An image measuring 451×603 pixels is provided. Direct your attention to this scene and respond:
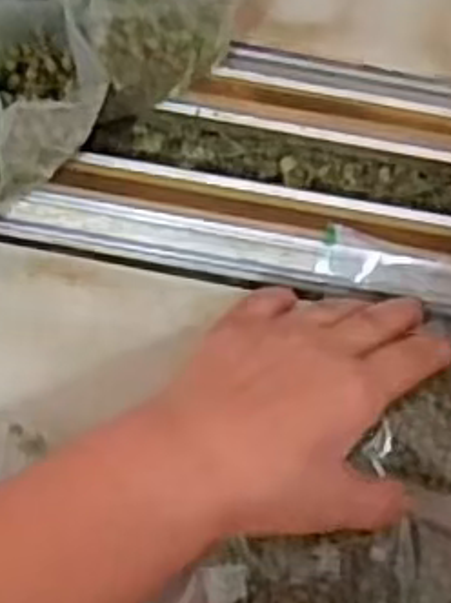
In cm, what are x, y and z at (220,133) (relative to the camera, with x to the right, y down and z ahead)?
(-0.2, -8.6, 56.0)

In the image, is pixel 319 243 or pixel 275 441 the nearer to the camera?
pixel 275 441

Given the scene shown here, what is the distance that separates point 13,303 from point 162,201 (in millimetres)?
86

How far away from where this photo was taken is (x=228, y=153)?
560 millimetres

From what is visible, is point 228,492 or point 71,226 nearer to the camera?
point 228,492

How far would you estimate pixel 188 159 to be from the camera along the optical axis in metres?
0.564

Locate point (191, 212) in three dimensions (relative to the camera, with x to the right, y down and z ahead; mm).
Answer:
(-16, -43, 529)

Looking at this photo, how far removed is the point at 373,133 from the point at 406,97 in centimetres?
2.9

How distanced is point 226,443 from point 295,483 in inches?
1.36

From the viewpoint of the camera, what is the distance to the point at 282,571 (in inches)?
18.61

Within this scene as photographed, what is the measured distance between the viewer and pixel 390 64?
0.559 meters

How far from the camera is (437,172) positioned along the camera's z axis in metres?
0.550

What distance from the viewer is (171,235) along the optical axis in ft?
1.742

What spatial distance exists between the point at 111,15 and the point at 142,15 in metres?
0.017

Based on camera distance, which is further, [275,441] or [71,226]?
[71,226]

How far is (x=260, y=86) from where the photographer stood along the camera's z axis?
539 mm

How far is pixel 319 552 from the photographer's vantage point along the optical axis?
474 mm

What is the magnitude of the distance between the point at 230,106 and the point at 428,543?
0.220 m

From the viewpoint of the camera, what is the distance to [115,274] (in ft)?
1.722

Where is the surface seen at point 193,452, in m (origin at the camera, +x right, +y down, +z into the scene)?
(-0.011, 0.051, 0.387)
